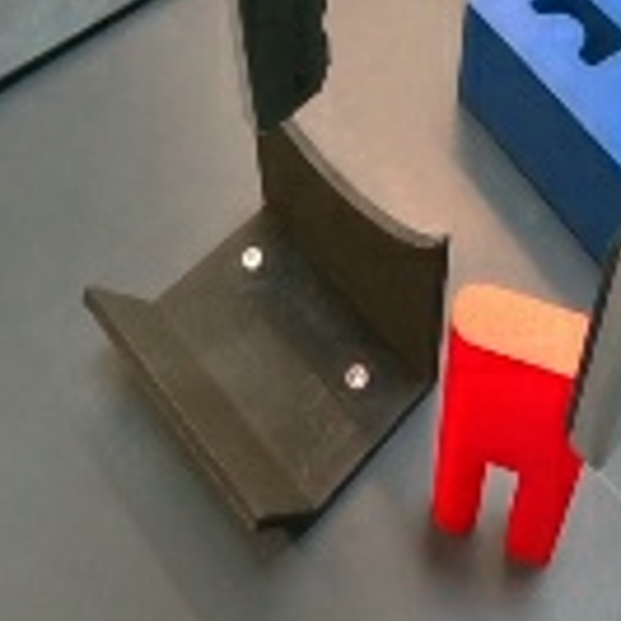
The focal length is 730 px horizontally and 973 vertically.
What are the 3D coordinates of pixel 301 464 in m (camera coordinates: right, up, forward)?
(-0.003, -0.050, 0.316)

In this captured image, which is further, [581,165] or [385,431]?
[581,165]

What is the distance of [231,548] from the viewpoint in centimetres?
30.8

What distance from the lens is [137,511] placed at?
0.32 metres

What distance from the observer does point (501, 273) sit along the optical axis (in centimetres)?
36.8

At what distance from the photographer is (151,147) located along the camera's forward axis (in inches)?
16.93

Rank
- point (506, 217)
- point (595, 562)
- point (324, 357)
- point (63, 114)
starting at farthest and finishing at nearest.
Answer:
point (63, 114) → point (506, 217) → point (324, 357) → point (595, 562)

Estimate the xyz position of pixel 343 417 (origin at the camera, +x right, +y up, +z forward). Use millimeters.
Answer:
(15, -36, 326)

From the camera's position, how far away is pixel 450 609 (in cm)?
28.6

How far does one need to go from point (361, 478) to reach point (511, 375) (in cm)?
10.8

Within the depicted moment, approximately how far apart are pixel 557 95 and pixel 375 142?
0.11 m

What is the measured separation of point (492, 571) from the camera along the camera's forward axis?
0.29 m

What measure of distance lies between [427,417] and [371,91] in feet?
0.58

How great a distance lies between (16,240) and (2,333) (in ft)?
0.15

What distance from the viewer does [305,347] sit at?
34.6 cm

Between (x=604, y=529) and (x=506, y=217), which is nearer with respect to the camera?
(x=604, y=529)

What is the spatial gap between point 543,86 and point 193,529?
23.3 centimetres

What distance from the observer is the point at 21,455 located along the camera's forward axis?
33.8 cm

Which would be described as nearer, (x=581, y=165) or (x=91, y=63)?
(x=581, y=165)

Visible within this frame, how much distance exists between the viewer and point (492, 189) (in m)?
0.40

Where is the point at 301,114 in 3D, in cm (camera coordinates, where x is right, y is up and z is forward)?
(-0.4, 8.6, 43.6)

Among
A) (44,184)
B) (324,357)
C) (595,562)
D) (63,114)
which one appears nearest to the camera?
(595,562)

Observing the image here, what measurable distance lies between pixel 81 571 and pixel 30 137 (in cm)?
21.4
